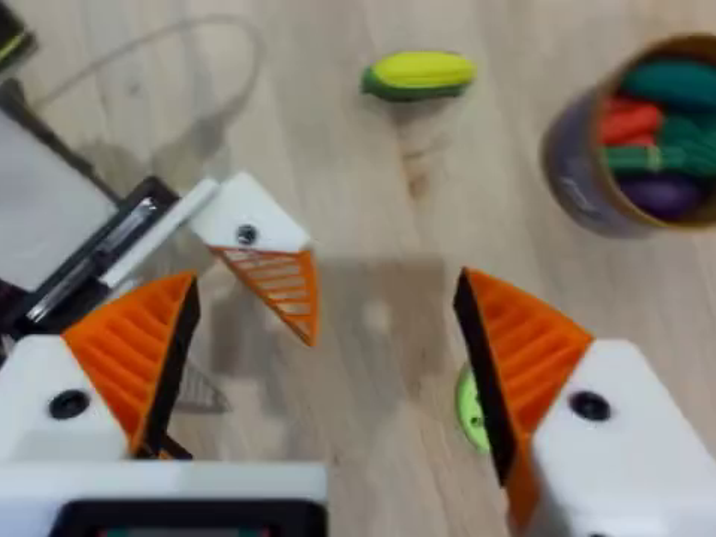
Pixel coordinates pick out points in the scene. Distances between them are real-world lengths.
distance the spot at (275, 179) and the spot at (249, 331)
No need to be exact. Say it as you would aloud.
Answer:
one hundred thirty millimetres
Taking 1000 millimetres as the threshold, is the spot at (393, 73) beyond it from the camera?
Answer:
no
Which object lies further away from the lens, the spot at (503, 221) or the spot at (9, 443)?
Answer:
the spot at (503, 221)
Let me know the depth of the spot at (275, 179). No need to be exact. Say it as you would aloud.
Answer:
four hundred fifty-four millimetres
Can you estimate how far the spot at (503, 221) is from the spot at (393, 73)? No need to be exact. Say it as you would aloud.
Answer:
one hundred fifty-six millimetres
